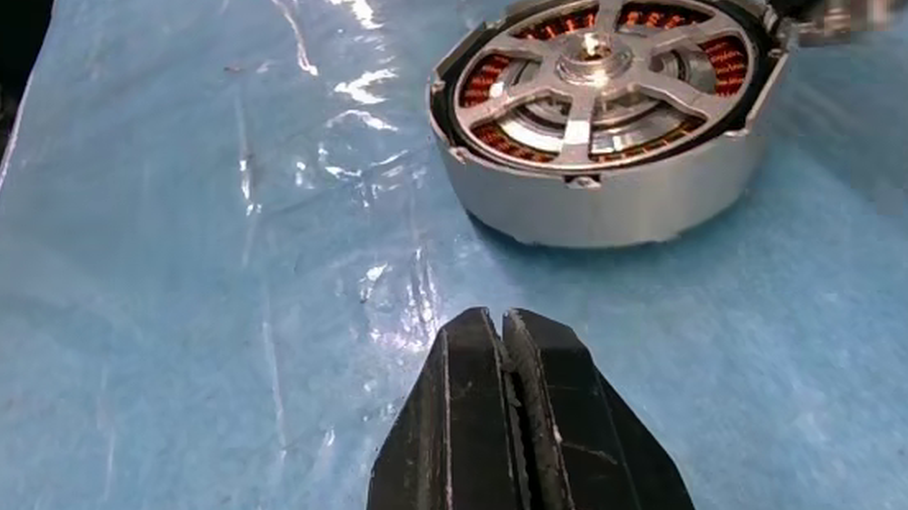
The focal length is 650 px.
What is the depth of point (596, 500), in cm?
6.1
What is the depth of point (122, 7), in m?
0.39
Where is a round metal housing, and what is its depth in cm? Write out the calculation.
Location: (591, 115)
Opposite edges: (437, 132), (762, 97)
Size in the image = sqrt((762 - 437)^2 + (132 - 97)^2) = 327 px
True size: about 8.3 cm
Distance = focal length * true size / size in the image = 650 * 8.3 / 327 = 16.5 cm
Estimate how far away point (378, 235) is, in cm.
20.3
